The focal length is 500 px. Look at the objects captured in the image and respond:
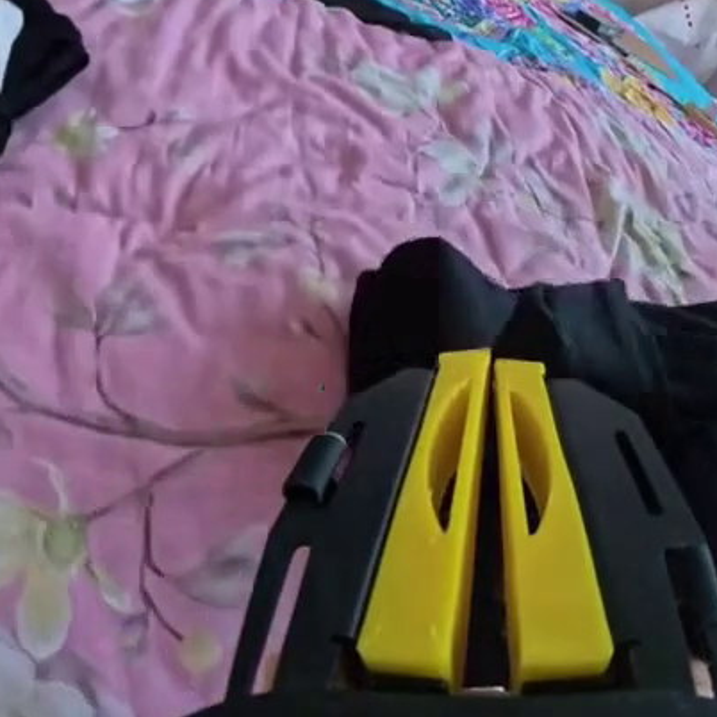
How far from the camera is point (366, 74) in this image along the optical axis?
0.71 metres

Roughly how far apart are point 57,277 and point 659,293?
2.544ft

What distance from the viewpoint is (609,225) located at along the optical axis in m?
0.73

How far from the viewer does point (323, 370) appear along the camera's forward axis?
0.41 metres

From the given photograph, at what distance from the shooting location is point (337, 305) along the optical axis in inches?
17.90

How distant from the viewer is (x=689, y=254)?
2.546ft

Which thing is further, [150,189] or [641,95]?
[641,95]

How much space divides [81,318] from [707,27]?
10.537ft

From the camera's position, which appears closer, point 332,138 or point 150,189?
point 150,189

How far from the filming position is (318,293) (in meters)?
0.46

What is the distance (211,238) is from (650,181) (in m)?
0.87

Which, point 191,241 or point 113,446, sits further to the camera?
point 191,241

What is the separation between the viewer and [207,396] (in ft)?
1.23

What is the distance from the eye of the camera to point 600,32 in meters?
1.50

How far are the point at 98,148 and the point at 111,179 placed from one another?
5.1 cm

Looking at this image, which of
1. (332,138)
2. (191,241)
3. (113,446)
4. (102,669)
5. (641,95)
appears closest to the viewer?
(102,669)

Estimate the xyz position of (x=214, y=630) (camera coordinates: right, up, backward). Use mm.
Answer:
(-99, -168, -294)

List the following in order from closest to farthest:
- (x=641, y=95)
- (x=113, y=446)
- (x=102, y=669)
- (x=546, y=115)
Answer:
(x=102, y=669) < (x=113, y=446) < (x=546, y=115) < (x=641, y=95)

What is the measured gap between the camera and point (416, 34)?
2.895ft

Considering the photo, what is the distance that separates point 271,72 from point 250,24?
163 mm

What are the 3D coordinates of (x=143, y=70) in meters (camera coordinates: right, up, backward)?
(-0.292, 0.350, -0.563)

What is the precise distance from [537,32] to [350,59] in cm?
89.0

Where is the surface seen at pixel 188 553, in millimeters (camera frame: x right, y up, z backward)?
(-116, -124, -315)
